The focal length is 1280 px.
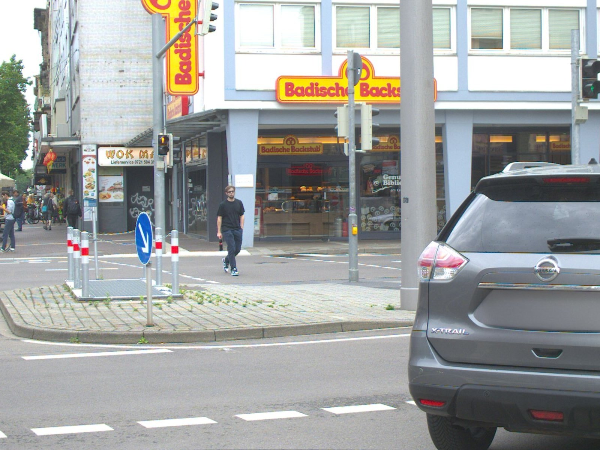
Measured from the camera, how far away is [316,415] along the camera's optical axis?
8.97 metres

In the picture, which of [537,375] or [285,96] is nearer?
[537,375]

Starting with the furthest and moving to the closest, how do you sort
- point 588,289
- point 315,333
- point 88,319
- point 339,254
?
point 339,254 → point 88,319 → point 315,333 → point 588,289

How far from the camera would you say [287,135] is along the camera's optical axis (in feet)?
138

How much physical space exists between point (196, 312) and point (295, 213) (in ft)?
89.0

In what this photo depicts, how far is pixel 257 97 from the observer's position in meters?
34.7

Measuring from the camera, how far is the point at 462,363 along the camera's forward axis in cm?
625

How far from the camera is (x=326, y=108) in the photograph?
116ft

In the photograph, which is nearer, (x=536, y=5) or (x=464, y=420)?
(x=464, y=420)

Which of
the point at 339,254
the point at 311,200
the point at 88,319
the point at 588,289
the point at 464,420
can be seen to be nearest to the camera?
the point at 588,289

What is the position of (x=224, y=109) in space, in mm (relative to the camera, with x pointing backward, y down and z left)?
(-34815, -3108, 2060)

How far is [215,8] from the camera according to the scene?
3709 cm

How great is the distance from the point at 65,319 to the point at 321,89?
792 inches

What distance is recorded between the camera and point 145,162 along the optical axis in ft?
159

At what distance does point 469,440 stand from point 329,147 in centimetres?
3252

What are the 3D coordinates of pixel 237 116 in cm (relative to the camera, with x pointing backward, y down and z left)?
(-3502, -295, 170)

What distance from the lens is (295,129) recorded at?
3908 centimetres

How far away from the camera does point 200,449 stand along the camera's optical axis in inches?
307

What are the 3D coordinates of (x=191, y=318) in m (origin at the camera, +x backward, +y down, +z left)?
(-15.42, 1.12, 1.30)

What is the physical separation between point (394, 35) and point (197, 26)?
18.5 feet

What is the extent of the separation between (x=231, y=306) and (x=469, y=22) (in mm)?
20610

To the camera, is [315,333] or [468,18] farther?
[468,18]

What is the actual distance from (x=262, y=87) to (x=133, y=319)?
19915mm
